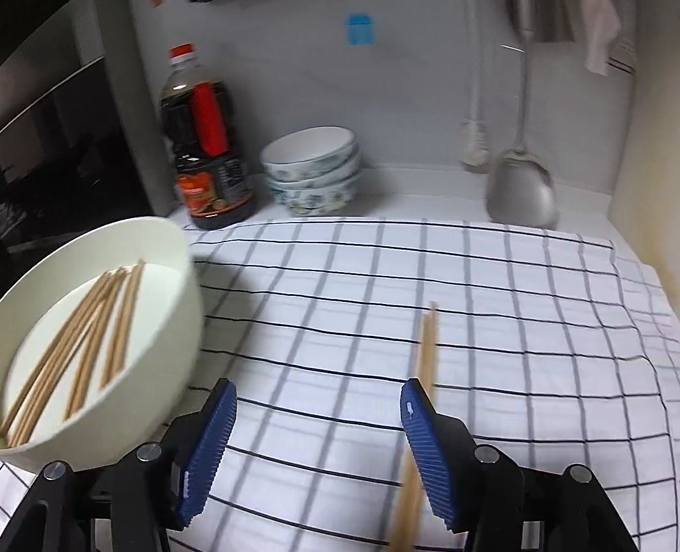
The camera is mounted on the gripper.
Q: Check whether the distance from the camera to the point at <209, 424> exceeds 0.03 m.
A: Yes
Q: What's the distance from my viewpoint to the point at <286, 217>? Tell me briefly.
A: The point at <286, 217> sits about 0.437 m away.
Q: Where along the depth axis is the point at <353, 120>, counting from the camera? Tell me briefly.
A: Approximately 0.436 m.
